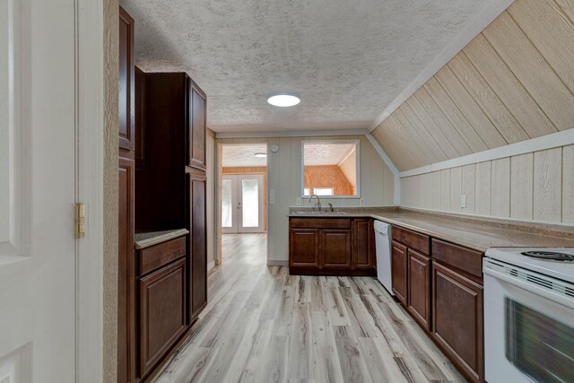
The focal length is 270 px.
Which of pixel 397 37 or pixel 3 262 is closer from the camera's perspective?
pixel 3 262

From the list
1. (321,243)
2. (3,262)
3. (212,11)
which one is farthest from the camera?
(321,243)

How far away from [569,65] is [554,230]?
977 millimetres

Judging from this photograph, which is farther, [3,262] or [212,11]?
[212,11]

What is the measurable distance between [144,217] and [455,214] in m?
2.92

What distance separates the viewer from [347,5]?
5.11ft

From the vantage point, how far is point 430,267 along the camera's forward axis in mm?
2115

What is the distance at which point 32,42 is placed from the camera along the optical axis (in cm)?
60

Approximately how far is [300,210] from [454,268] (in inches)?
112

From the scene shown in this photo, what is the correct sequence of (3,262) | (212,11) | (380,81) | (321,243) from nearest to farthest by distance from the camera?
(3,262)
(212,11)
(380,81)
(321,243)

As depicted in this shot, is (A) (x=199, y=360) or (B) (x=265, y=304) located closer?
(A) (x=199, y=360)

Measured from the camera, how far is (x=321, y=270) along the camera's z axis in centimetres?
391

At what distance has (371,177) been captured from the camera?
4.45 meters

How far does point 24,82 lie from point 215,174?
13.2 feet

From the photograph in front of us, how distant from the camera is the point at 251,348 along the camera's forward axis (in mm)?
2076

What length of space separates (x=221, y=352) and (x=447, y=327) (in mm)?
1611

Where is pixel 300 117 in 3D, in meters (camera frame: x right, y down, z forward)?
(0.19, -1.02, 3.74)

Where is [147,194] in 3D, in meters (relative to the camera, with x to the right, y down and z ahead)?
(-1.11, 0.02, 2.16)

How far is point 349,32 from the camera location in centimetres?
182

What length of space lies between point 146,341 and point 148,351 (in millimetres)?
76

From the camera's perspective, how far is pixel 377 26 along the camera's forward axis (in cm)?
175

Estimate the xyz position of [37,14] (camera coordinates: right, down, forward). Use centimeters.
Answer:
(-56, -40, 61)

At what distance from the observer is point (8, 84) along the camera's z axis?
56 centimetres
